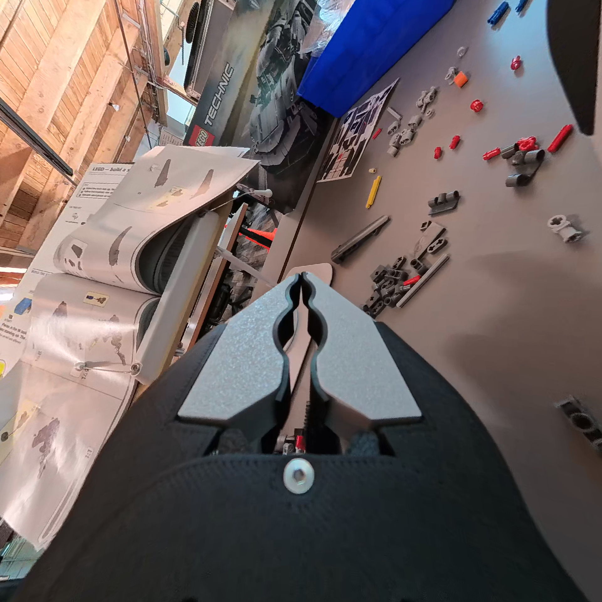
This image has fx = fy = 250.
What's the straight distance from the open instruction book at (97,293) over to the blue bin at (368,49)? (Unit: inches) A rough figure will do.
21 inches

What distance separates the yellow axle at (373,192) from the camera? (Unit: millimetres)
317 millimetres

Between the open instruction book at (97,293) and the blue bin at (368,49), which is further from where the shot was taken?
the blue bin

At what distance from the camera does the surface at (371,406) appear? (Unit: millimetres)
66 millimetres

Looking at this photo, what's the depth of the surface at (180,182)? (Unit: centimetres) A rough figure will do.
35 centimetres

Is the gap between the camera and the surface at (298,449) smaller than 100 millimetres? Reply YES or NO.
NO

